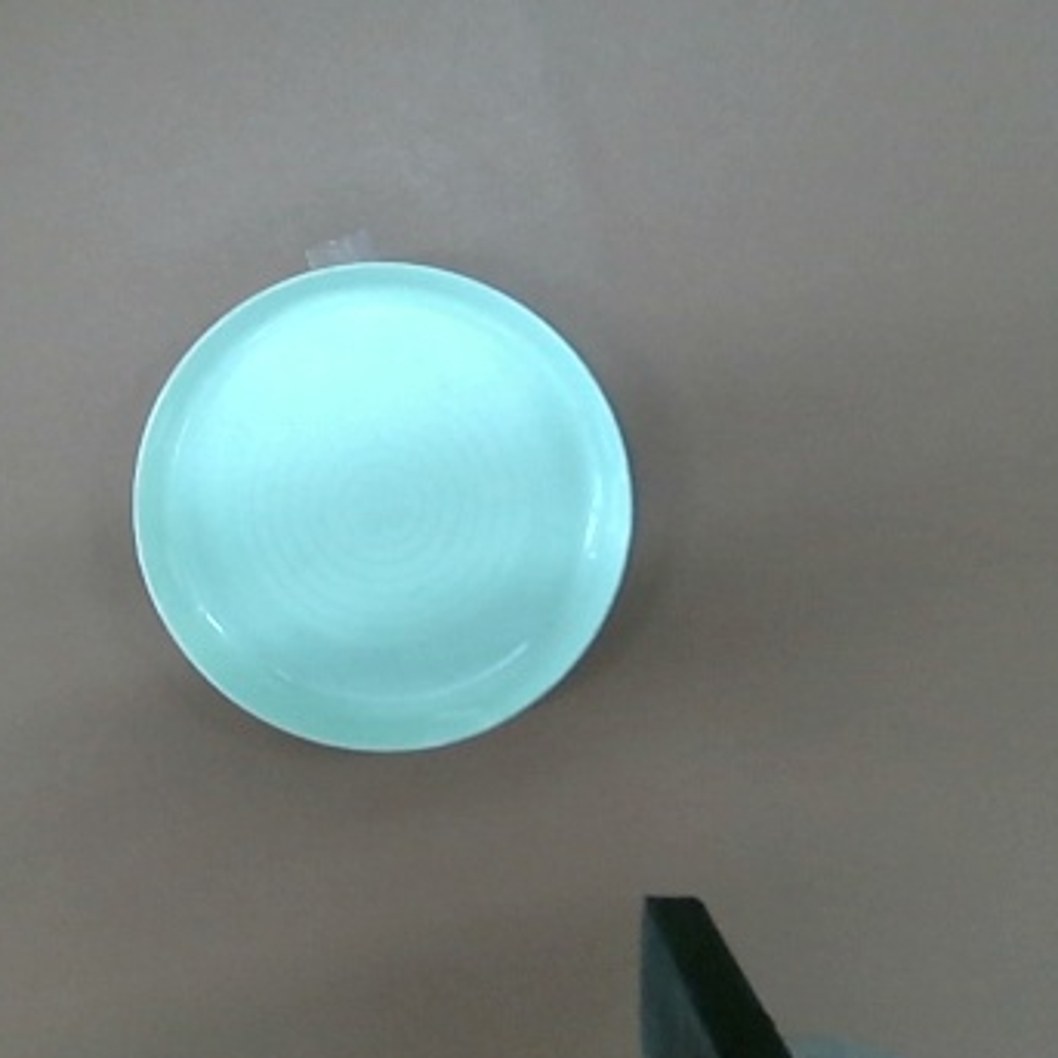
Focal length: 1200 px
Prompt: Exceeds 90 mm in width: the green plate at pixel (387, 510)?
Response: Yes

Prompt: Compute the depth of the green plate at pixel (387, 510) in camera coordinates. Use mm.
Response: About 456 mm

